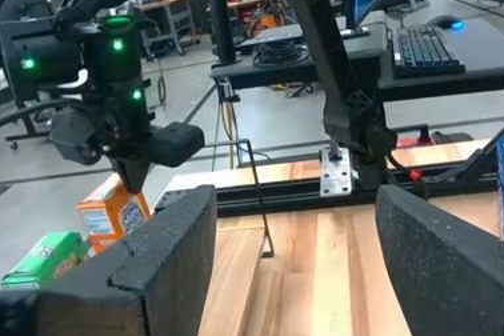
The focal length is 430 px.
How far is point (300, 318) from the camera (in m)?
0.496
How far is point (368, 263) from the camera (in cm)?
55.7
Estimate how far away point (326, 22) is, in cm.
57.0
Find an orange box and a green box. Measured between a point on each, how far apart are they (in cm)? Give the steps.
Orange box: at (114, 211), depth ≈ 50.7 cm
Green box: at (58, 255), depth ≈ 41.8 cm
Offset across the image ≈ 3.6 cm
Depth offset = 50.7 - 41.8 = 8.9 cm
Straight-line distance = sqrt(offset across the image^2 + depth offset^2) = sqrt(3.6^2 + 8.9^2) = 9.6 cm
